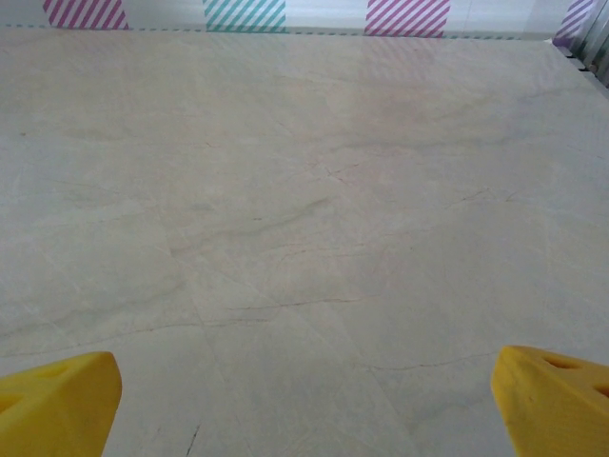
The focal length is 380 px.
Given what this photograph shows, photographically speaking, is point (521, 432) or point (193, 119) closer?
point (521, 432)

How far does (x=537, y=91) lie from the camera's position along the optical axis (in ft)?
1.061

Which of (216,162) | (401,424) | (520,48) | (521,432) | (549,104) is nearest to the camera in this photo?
(521,432)

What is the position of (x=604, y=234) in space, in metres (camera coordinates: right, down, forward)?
(0.176, 0.003, 0.213)

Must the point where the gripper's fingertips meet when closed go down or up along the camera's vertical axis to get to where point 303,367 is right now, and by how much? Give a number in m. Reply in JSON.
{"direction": "down", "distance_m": 0.024}

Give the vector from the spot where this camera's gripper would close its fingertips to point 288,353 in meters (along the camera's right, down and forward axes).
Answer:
(-0.006, 0.019, 0.070)

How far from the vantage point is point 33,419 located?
0.066 metres

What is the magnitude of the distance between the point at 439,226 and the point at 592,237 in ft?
0.287

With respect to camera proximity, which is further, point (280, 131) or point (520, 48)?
point (520, 48)

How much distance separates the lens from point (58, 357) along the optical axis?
0.159 meters

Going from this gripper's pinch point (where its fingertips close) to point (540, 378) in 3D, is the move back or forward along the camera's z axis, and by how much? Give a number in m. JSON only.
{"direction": "back", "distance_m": 0.017}

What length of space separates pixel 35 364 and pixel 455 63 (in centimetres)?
39.2

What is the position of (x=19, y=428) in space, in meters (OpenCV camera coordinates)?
(-0.048, 0.034, 0.063)

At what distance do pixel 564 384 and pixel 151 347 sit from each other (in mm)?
150

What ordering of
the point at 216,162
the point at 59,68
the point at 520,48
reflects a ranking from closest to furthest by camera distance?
the point at 216,162, the point at 59,68, the point at 520,48

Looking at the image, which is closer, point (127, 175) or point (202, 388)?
point (202, 388)

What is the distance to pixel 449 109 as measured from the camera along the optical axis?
0.300 meters

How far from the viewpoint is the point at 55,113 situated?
0.282 metres

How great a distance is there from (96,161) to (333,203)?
159mm

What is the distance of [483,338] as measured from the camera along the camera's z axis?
6.68 inches

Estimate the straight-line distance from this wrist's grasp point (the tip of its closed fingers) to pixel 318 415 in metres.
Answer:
0.067

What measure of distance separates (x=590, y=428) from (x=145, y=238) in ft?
0.645

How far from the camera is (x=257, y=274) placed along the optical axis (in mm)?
190

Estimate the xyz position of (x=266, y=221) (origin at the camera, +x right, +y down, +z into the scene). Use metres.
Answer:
(-0.019, -0.005, 0.214)

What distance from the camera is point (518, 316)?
0.583 feet

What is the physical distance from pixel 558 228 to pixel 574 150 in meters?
0.089

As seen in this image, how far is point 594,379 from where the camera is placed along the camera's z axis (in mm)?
72
